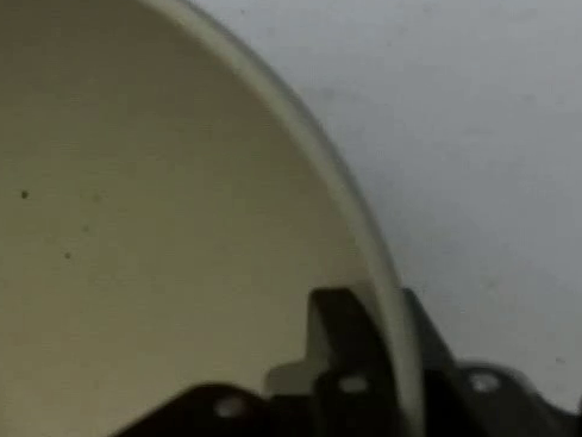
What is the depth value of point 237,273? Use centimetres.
19.5 centimetres

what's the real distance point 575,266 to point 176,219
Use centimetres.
9.0 centimetres

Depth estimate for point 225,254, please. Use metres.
0.195 metres

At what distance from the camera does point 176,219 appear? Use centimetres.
19.6 centimetres

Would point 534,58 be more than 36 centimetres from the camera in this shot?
no

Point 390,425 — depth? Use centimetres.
11.5 centimetres

